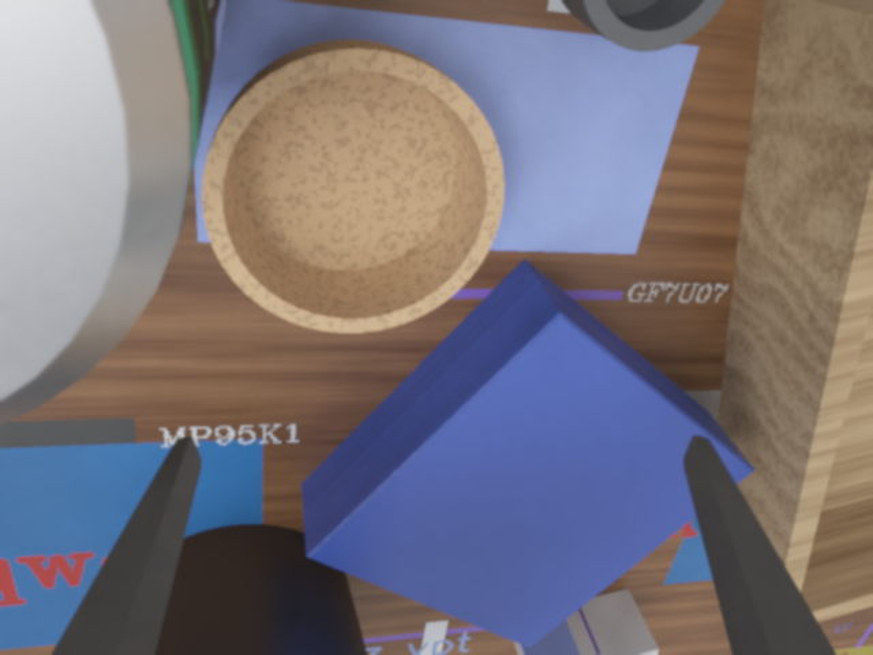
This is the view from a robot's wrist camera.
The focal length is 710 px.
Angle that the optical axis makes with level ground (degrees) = 55
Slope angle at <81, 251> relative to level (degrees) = 0
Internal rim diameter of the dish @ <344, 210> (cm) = 6.0
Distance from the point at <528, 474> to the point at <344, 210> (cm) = 9.3
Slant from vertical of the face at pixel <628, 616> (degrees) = 0
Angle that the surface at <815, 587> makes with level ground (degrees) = 90
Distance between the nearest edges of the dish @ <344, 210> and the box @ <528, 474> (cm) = 2.3
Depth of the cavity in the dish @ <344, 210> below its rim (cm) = 2.1
